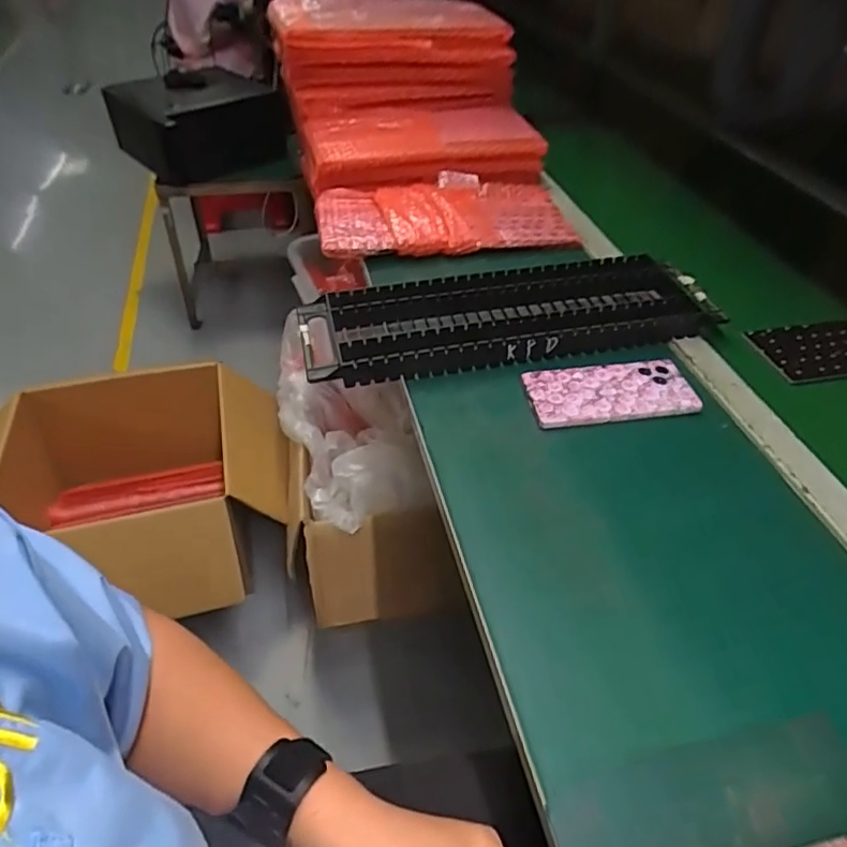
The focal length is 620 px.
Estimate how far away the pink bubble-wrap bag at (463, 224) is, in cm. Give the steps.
Opposite edges: (316, 222), (564, 217)
Actual size across the line of sight ≈ 34.5 cm
Size in pixels = √((564 - 316)² + (222 - 217)²) = 248 px
Depth = focal length · actual size / size in pixels = 620 · 34.5 / 248 = 86.2 cm
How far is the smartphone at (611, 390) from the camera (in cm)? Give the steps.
Opposite edges: (529, 401), (690, 384)
Actual size across the line of sight ≈ 16.0 cm
Size in pixels = √((690 - 529)² + (401 - 384)²) = 162 px
Depth = focal length · actual size / size in pixels = 620 · 16.0 / 162 = 61.2 cm
